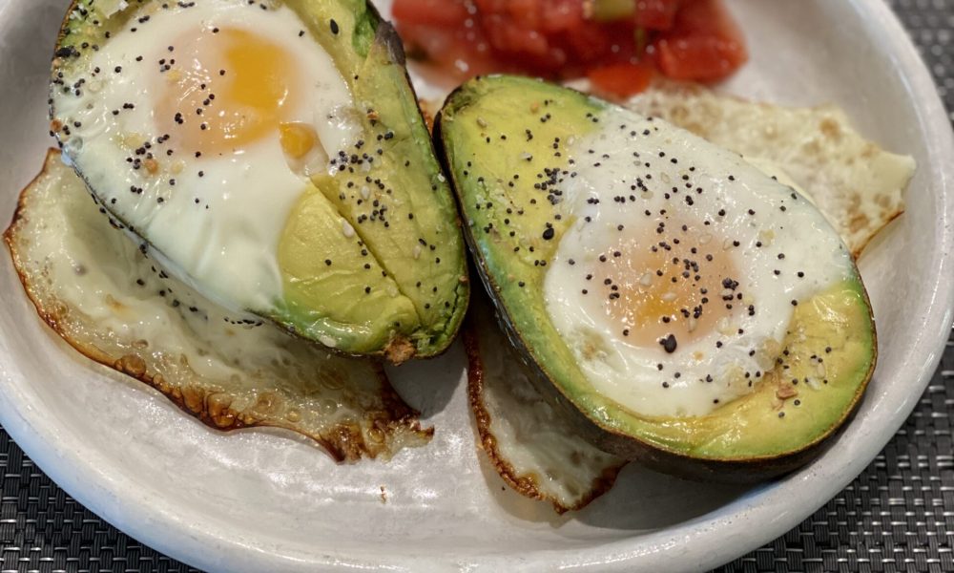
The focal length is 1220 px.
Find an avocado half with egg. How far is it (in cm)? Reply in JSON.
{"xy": [656, 283], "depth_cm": 24.7}
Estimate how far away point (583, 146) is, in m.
0.26
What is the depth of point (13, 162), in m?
0.28
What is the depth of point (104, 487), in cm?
23.5
